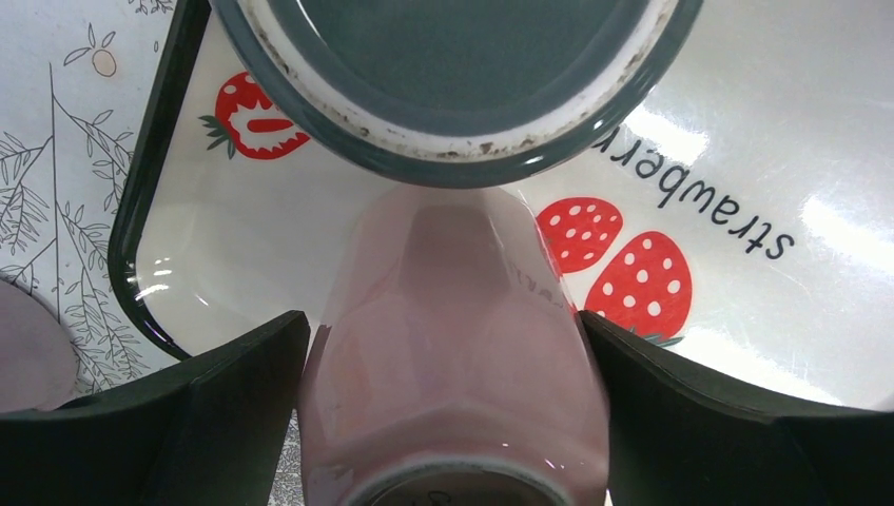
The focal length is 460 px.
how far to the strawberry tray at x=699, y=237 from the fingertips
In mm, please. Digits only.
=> 110
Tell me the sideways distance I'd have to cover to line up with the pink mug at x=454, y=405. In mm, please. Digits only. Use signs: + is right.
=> +3
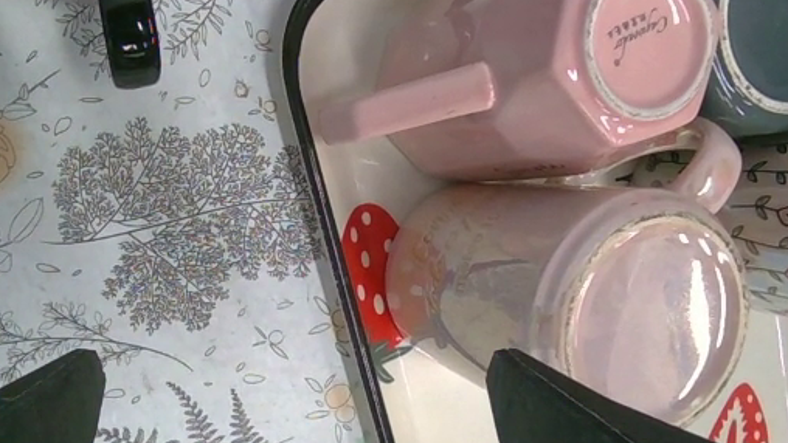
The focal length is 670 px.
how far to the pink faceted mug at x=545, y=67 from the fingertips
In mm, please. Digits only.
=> 116
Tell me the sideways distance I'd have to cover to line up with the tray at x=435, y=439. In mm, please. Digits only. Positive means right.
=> +63
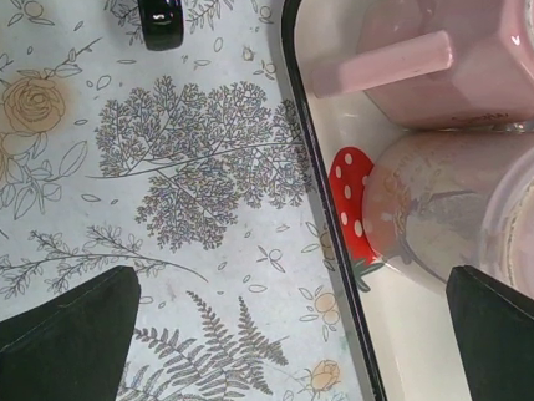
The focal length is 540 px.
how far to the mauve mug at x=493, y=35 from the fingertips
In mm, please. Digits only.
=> 117
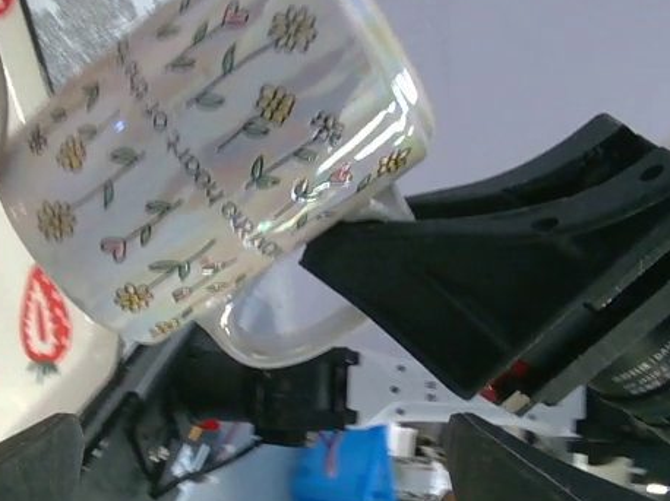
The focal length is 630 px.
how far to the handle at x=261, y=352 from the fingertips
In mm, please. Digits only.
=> 84
